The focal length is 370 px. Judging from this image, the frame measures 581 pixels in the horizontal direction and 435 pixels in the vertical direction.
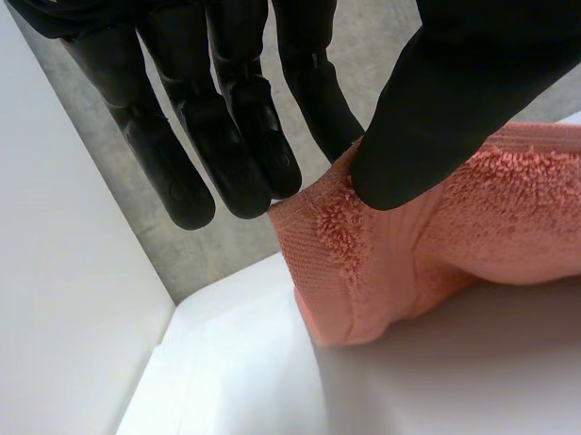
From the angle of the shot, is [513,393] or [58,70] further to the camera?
[58,70]

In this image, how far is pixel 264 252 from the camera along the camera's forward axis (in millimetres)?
668

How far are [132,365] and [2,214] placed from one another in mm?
211

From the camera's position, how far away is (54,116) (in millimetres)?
530

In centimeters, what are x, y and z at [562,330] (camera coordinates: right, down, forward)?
(17.2, 7.1, 23.1)

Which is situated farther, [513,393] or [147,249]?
[147,249]

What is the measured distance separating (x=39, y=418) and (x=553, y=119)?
86.3 cm

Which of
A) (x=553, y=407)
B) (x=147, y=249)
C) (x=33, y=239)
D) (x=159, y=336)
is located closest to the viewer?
(x=553, y=407)

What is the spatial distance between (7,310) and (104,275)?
0.170 meters

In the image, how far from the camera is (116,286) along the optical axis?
47.7 cm

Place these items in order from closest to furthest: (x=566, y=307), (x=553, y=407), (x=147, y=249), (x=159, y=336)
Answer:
(x=553, y=407) → (x=566, y=307) → (x=159, y=336) → (x=147, y=249)

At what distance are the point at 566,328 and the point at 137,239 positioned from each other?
1.904 ft

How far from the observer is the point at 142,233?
63.7 centimetres

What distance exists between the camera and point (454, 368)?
23.8cm

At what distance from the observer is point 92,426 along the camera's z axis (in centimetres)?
31.6

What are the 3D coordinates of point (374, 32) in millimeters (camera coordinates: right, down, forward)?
(142, -311, 621)

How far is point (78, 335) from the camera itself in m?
0.361

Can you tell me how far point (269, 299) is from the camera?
477mm

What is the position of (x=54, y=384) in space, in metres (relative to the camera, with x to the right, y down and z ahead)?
(-0.196, 0.139, 0.302)

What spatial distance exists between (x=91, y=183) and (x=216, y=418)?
1.337 ft

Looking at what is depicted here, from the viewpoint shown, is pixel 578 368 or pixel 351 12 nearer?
pixel 578 368

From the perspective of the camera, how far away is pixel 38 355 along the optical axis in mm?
301

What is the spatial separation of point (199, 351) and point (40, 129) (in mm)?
351
